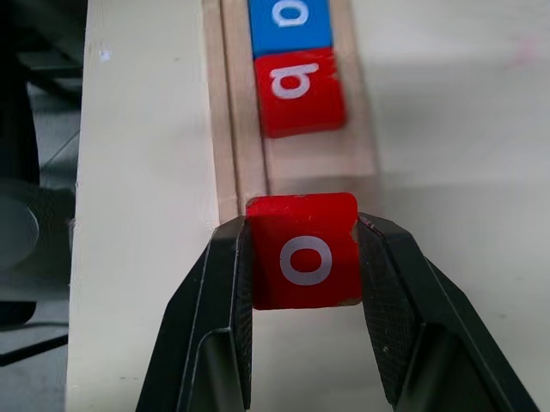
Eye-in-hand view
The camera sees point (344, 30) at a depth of 5.6 inches.
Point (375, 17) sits 5.8 inches from the camera.
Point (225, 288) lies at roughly 2.6 inches from the camera.
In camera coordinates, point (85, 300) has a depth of 5.1 inches.
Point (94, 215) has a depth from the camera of 5.3 inches.
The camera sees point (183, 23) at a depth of 5.8 inches.
